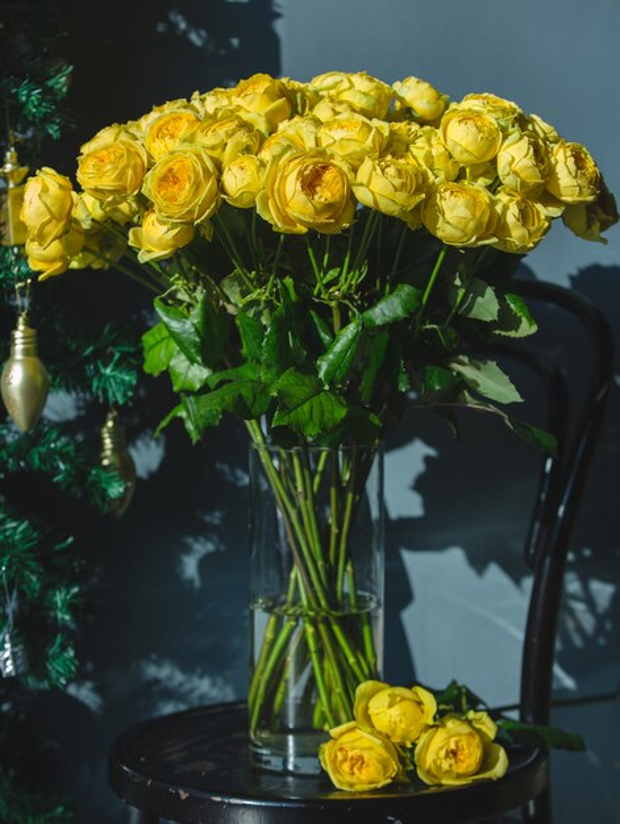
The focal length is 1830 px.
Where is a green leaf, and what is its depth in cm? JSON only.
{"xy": [541, 736], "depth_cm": 147.8}
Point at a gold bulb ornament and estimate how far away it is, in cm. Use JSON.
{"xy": [117, 461], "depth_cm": 162.9}
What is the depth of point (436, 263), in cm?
139.0
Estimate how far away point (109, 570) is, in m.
1.774
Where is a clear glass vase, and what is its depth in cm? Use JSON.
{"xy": [311, 594], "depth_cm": 143.2}
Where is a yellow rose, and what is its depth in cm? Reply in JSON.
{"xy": [307, 194], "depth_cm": 127.9}
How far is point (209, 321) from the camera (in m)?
1.387
